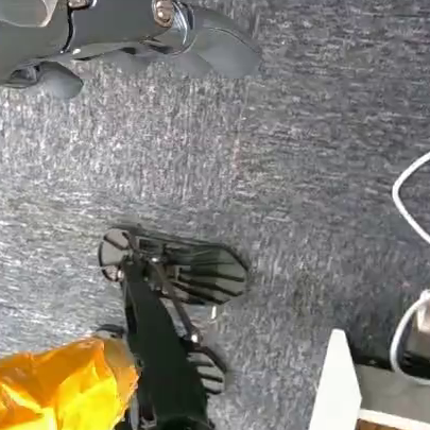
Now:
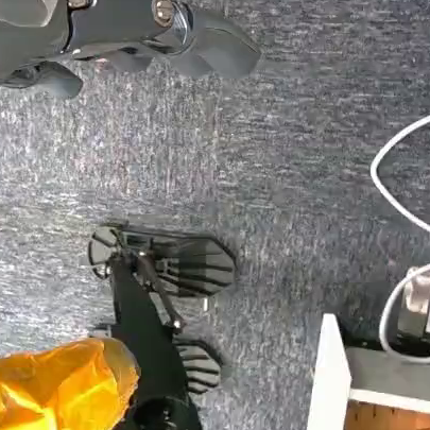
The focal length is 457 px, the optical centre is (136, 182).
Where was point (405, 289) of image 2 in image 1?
[417, 310]
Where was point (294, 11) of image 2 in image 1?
[328, 24]
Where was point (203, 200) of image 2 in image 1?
[219, 208]
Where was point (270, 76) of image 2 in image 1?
[297, 89]
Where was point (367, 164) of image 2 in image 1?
[390, 184]
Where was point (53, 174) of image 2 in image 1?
[67, 172]
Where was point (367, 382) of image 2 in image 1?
[375, 402]
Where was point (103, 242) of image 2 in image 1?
[114, 244]
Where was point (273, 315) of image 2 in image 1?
[281, 327]
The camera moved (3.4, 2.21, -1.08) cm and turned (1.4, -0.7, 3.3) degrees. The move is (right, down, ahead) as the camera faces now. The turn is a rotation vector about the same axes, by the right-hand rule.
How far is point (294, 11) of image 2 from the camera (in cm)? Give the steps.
Same point in image 1: (328, 24)
Lens distortion: small
With the camera's turn undone = (328, 24) rotated by (-1.4, 0.7, -3.3) degrees = (324, 25)
Disparity in x = 324 - 294 = 30 px
Pixels from centre = 324 - 136 = 188 px
Depth = (focal length * move right - pixels from centre * move ahead) / disparity = (457 * 3.4 - 188 * (-1.08)) / 30 = (1553.8 - (-203.04)) / 30 = 1756.84 / 30 = 58.6 cm
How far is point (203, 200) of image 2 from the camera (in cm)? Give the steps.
Same point in image 1: (219, 208)
Lens distortion: small
With the camera's turn undone = (219, 208) rotated by (-1.4, 0.7, -3.3) degrees = (227, 214)
Disparity in x = 227 - 203 = 24 px
Pixels from centre = 227 - 136 = 91 px
Depth = (focal length * move right - pixels from centre * move ahead) / disparity = (457 * 3.4 - 91 * (-1.08)) / 24 = (1553.8 - (-98.28)) / 24 = 1652.08 / 24 = 68.8 cm
